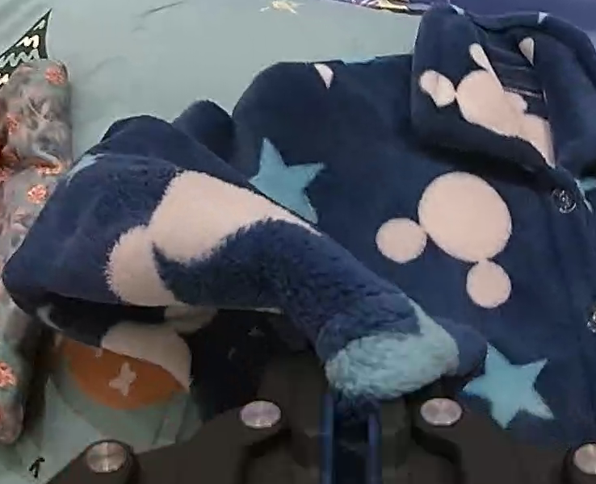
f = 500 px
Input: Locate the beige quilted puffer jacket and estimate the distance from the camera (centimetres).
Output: This image doesn't seem to have a beige quilted puffer jacket in it.
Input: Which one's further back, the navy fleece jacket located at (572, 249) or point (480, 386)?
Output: the navy fleece jacket located at (572, 249)
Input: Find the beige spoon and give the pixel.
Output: This image doesn't seem to have a beige spoon in it.
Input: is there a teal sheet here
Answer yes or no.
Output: yes
